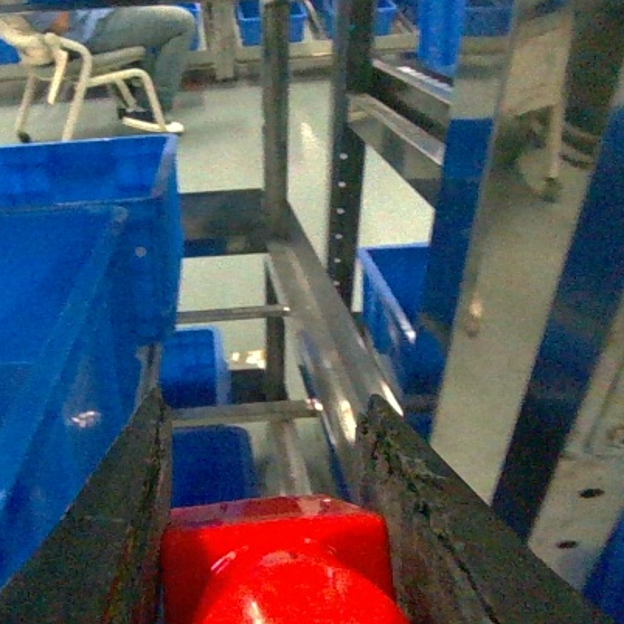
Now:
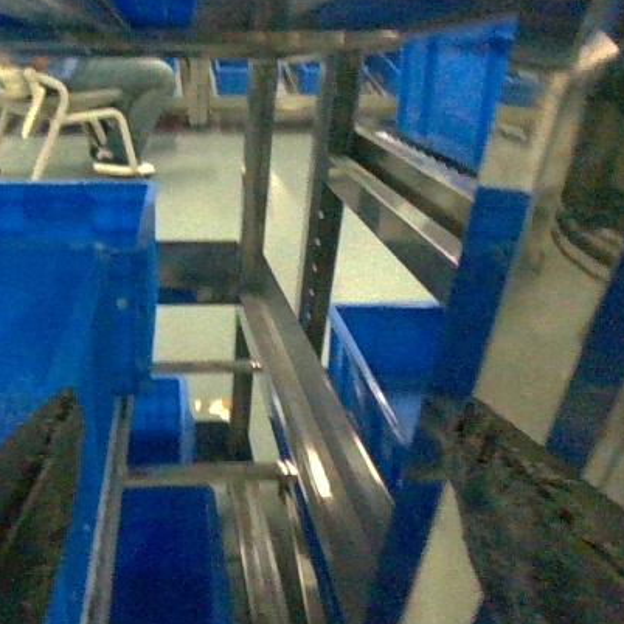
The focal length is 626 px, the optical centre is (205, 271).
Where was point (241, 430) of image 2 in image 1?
[276, 375]
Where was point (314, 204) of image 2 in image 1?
[336, 146]
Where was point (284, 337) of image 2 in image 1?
[310, 280]
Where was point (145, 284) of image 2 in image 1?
[165, 234]
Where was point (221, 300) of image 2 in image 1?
[249, 249]
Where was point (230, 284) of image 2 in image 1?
[256, 232]
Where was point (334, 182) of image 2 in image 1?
[355, 121]
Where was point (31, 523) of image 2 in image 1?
on the gripper
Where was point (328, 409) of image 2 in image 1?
[350, 346]
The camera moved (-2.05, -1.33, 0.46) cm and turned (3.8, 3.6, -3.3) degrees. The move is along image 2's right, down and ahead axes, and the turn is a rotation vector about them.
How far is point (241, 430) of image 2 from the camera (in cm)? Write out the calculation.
Match in image 1: (276, 375)
Lens distortion: small
With the camera's turn undone = (276, 375) rotated by (-3.8, -3.6, 3.3) degrees = (230, 420)
Disparity in x = 230 − 241 = -11 px
Pixels from centre = 230 − 205 = 25 px
Depth = (focal length × move right − pixels from centre × move ahead) / disparity = (626 × (-2.05) − 25 × 0.46) / (-11) = (-1283.3 − 11.5) / (-11) = -1294.8 / (-11) = 117.7 cm
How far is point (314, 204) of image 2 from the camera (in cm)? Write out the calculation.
Match in image 1: (336, 146)
Lens distortion: small
With the camera's turn undone = (336, 146) rotated by (-3.8, -3.6, 3.3) degrees = (300, 196)
Disparity in x = 300 − 314 = -14 px
Pixels from centre = 300 − 205 = 95 px
Depth = (focal length × move right − pixels from centre × move ahead) / disparity = (626 × (-2.05) − 95 × 0.46) / (-14) = (-1283.3 − 43.7) / (-14) = -1327 / (-14) = 94.8 cm
